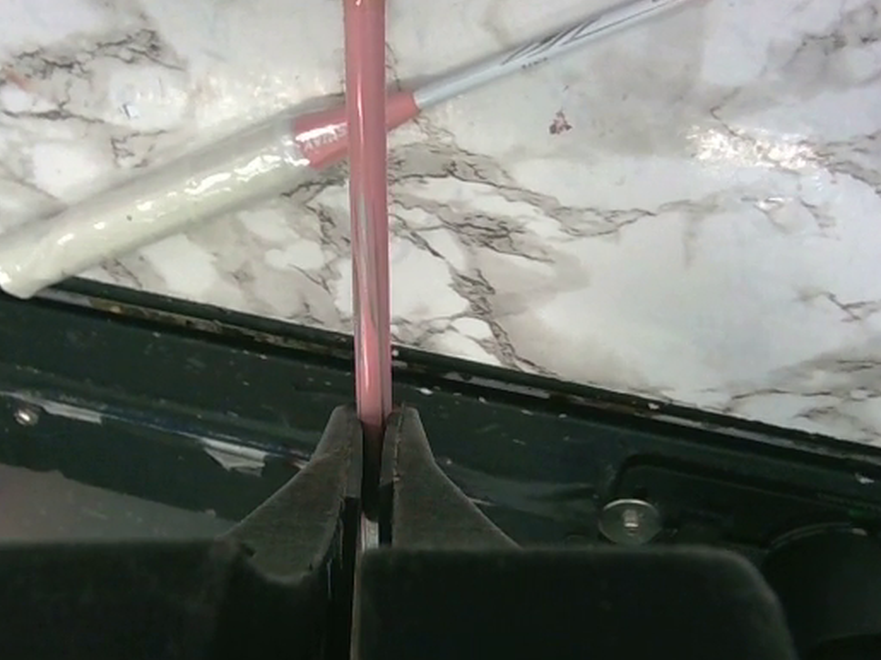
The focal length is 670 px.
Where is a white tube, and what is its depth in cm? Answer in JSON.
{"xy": [187, 190], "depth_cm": 26.3}
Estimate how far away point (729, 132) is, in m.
0.226
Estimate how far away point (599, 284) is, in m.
0.266
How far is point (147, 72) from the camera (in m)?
0.261
